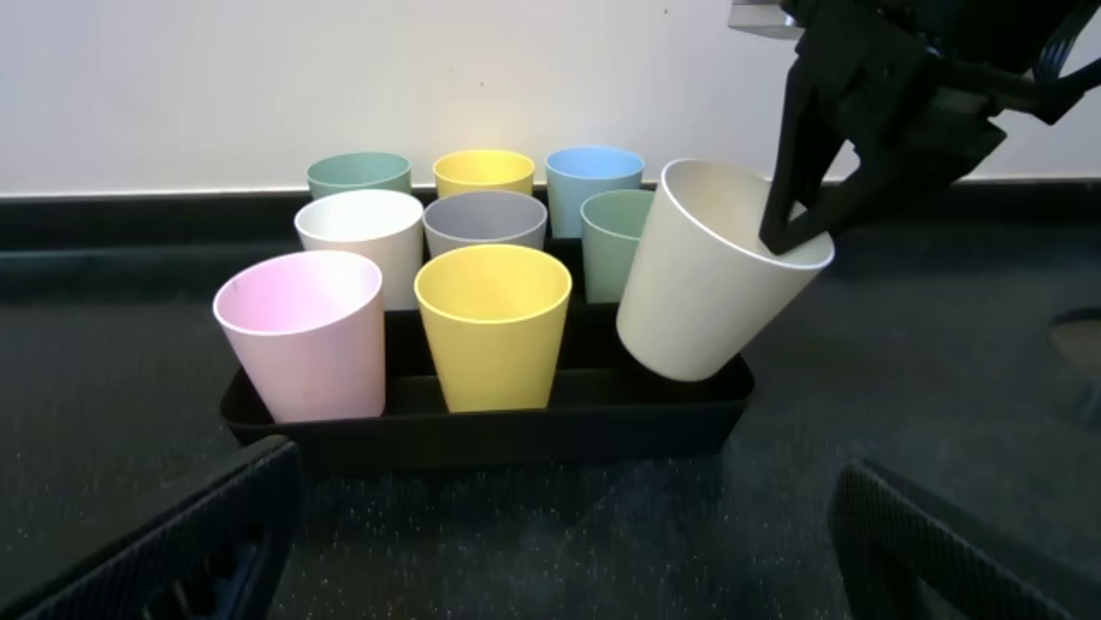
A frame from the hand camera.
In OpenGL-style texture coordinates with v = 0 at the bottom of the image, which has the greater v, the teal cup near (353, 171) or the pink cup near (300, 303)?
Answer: the teal cup
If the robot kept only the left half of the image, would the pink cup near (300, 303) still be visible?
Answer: yes
